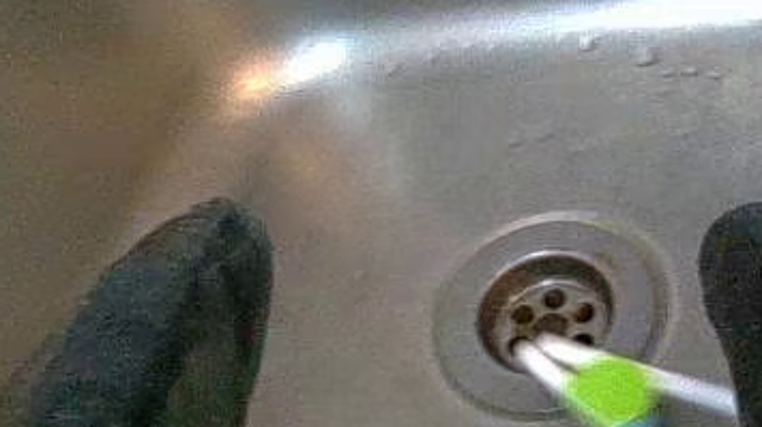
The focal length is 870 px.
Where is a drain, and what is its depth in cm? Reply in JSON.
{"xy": [572, 275], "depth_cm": 32.1}
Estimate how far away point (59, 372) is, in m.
0.064
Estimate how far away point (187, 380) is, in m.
0.070
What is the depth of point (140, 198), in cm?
38.0
